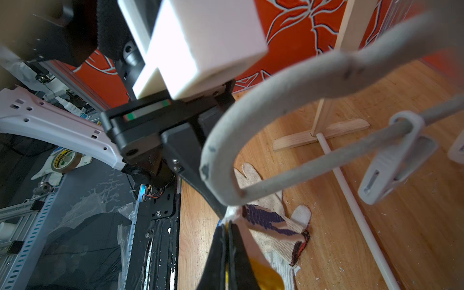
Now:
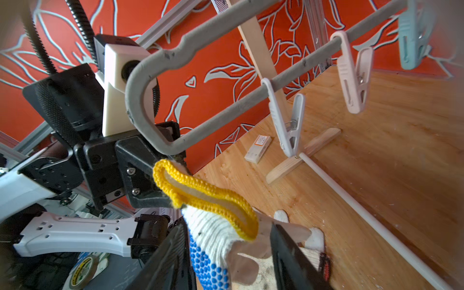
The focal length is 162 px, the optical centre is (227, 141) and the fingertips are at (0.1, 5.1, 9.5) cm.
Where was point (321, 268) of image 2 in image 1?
[301, 240]
